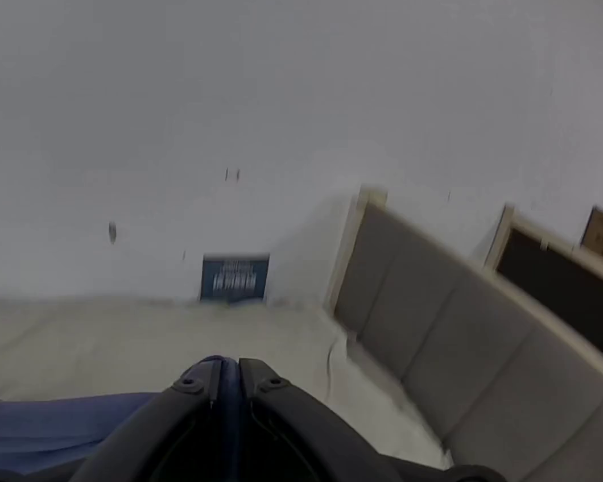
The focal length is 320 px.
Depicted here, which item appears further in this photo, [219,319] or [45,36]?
[219,319]

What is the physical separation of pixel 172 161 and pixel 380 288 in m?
0.53

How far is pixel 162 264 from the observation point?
740 mm

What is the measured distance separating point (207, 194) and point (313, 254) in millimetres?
346

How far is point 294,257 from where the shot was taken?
88.9 cm

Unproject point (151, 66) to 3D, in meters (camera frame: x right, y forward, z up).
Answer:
(-0.294, 0.542, 0.359)

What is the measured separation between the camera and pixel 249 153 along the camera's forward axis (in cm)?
71.3

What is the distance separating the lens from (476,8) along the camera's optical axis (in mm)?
792

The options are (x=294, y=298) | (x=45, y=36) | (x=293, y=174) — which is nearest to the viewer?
(x=45, y=36)

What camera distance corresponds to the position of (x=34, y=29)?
1.294 feet

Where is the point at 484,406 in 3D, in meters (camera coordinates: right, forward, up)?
(0.288, 0.410, -0.248)

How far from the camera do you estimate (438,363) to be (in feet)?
1.67

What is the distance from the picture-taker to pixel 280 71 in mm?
660

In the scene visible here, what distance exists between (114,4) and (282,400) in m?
0.73

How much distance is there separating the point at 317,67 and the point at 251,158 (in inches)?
10.59

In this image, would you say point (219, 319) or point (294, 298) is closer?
point (219, 319)

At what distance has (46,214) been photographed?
56.6 centimetres

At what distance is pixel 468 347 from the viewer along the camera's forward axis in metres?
0.46

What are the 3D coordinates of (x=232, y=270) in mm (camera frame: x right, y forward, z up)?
(-178, 824, -79)

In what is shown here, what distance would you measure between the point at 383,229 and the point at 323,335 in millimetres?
271

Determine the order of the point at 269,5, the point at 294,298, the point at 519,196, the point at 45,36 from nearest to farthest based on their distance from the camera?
the point at 45,36, the point at 269,5, the point at 294,298, the point at 519,196

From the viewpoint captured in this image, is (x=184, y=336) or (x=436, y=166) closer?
(x=184, y=336)

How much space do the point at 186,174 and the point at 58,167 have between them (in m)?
0.29
